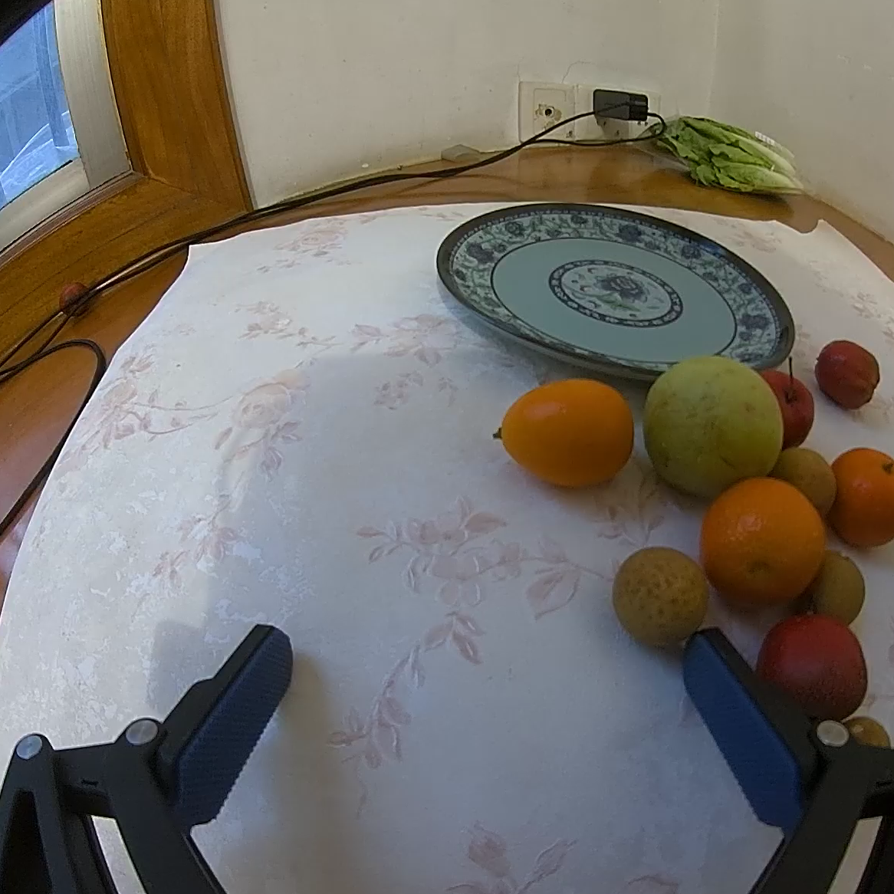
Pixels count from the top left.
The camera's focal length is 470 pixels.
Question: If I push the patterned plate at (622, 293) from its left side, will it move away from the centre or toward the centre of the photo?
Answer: away from the centre

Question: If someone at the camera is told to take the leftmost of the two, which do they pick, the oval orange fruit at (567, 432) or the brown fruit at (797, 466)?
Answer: the oval orange fruit

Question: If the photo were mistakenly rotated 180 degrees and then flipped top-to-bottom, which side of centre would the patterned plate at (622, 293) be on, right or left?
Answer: left

